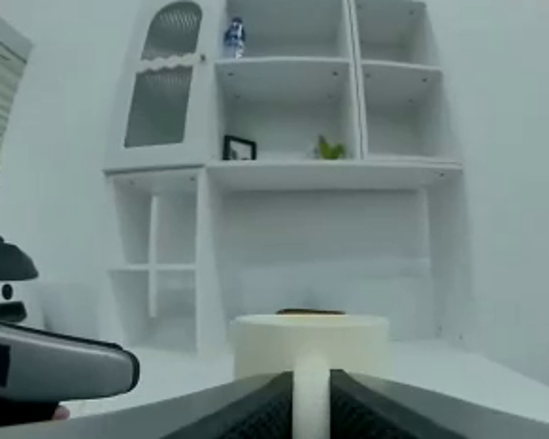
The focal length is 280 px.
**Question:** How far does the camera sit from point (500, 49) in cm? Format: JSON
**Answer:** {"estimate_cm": 90.7}

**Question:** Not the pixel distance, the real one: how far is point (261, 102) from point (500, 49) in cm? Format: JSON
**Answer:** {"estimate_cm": 106.0}

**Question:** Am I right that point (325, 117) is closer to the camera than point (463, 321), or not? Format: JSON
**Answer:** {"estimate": false}

